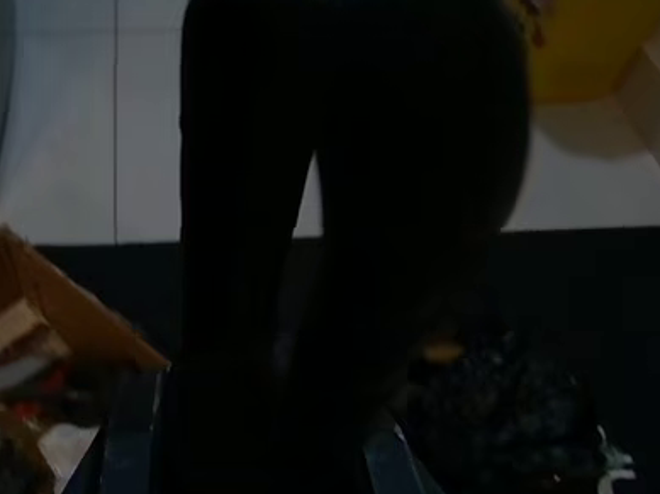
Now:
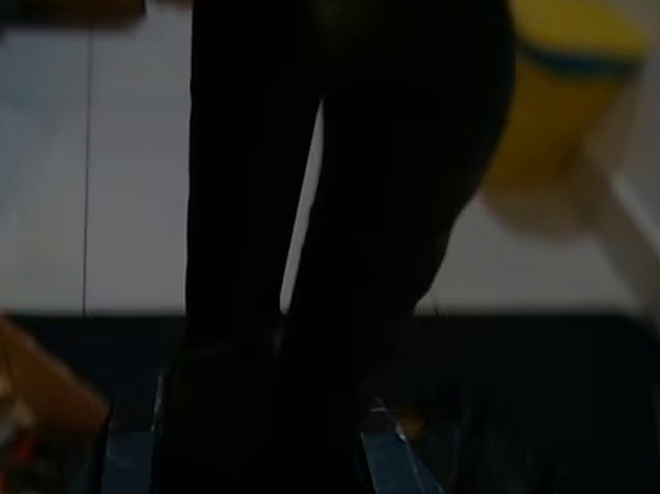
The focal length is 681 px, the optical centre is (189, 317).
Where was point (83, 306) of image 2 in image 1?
[115, 235]
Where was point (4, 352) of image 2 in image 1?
[35, 284]
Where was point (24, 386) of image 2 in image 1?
[57, 317]
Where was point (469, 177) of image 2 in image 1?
on the gripper
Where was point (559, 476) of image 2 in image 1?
[605, 400]
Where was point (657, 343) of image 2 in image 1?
out of view
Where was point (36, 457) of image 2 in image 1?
[70, 386]
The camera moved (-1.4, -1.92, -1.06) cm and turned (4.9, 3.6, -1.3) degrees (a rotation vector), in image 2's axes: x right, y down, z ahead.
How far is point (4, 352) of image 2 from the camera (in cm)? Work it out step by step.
In image 1: (35, 284)
Lens distortion: small
With the camera's turn undone = (35, 284) rotated by (-4.9, -3.6, 1.3) degrees = (-10, 338)
Parallax in x = -10 − 4 = -14 px
Pixels from centre = -10 − 189 = -199 px
Depth = (focal length × move right − pixels from centre × move ahead) ÷ parallax = (681 × (-1.4) − (-199) × (-1.06)) ÷ (-14) = (-953.4 − 210.94) ÷ (-14) = -1164.34 ÷ (-14) = 83.2 cm
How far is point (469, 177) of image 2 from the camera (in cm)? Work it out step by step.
In image 1: it moves with the camera, so can't triangulate
Depth by eye ≈ 7.3 cm
